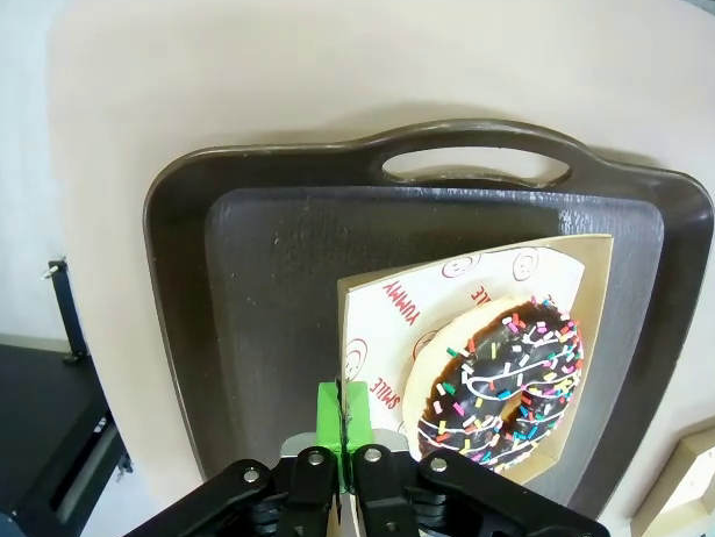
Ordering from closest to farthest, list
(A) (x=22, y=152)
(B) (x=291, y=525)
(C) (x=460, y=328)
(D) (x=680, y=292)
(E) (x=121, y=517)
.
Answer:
1. (B) (x=291, y=525)
2. (C) (x=460, y=328)
3. (D) (x=680, y=292)
4. (A) (x=22, y=152)
5. (E) (x=121, y=517)

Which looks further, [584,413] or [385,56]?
[584,413]

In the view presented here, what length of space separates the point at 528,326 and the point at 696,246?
0.126m

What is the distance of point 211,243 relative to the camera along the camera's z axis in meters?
0.193

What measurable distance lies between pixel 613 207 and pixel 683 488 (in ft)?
1.160

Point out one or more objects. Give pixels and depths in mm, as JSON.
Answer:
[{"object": "donut", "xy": [499, 382], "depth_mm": 160}]

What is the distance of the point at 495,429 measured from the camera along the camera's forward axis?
172 millimetres

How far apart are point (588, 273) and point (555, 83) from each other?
0.305 feet

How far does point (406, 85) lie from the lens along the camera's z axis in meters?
0.174

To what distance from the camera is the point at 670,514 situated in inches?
12.28

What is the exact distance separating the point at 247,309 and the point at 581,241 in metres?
0.166

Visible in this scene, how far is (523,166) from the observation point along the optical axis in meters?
0.182

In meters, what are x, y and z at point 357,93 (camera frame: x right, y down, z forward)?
(0.000, -0.077, 0.174)

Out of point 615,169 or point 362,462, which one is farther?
point 615,169

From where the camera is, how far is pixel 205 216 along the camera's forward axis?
7.35 inches

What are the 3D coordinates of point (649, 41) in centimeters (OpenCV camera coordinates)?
(15.6, -12.2, 16.2)

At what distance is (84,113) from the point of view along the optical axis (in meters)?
0.170

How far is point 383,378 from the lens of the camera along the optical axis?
0.162m
